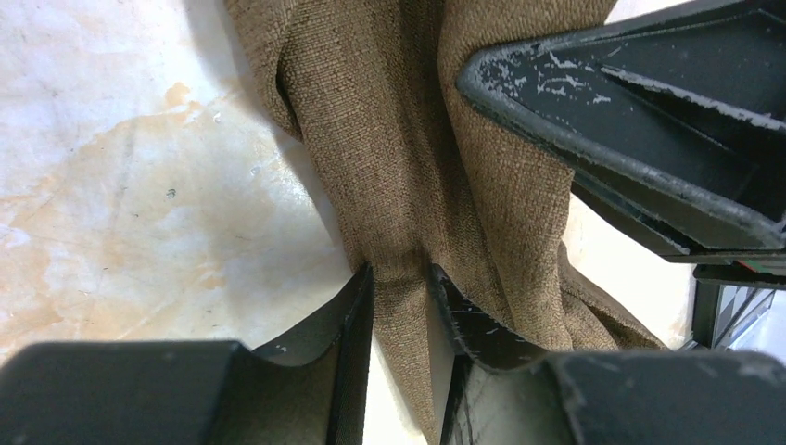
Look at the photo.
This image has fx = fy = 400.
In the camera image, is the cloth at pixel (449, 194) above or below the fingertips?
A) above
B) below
A)

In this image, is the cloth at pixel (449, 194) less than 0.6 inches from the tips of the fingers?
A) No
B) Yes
A)

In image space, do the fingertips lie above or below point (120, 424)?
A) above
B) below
A)

